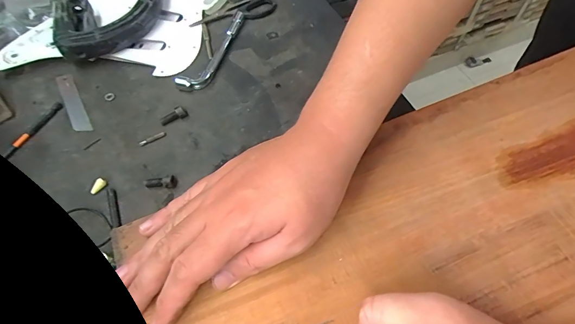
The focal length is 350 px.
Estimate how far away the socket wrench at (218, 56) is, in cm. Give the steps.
Edges: (244, 15), (177, 87)
True size across the view: about 11.7 cm
Size in pixels = sqrt((244 - 177)^2 + (87 - 15)^2) = 98 px
Distance = focal length * true size / size in pixels = 350 * 11.7 / 98 = 41.8 cm
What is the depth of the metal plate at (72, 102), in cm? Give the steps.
Edges: (62, 75), (84, 131)
True size across the view: about 6.7 cm
Size in pixels = sqrt((84 - 62)^2 + (131 - 75)^2) = 60 px
Distance = focal length * true size / size in pixels = 350 * 6.7 / 60 = 39.1 cm
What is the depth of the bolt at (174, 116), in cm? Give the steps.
Edges: (160, 122), (187, 111)
True size across the view: about 3.1 cm
Size in pixels = sqrt((187 - 160)^2 + (122 - 111)^2) = 29 px
Distance = focal length * true size / size in pixels = 350 * 3.1 / 29 = 37.4 cm
